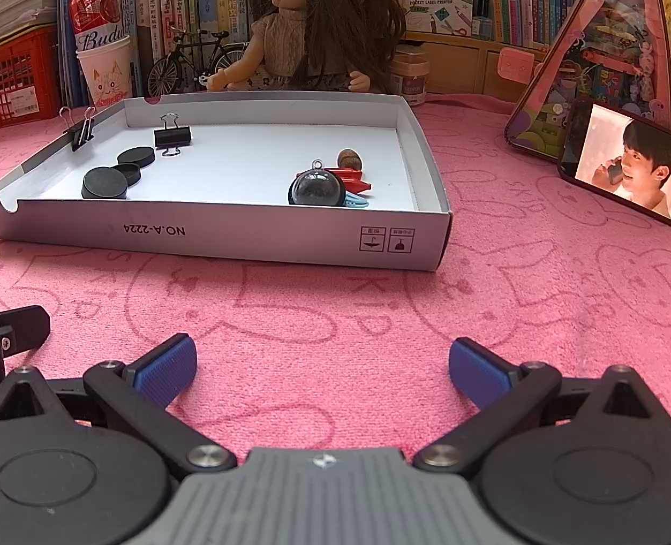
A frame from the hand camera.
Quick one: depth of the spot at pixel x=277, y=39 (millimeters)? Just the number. 394
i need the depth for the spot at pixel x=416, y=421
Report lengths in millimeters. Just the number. 140
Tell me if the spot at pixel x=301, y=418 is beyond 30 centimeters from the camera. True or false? false
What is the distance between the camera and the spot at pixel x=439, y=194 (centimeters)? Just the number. 21
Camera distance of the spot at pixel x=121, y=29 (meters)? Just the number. 0.40
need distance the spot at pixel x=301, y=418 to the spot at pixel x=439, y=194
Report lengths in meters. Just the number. 0.14
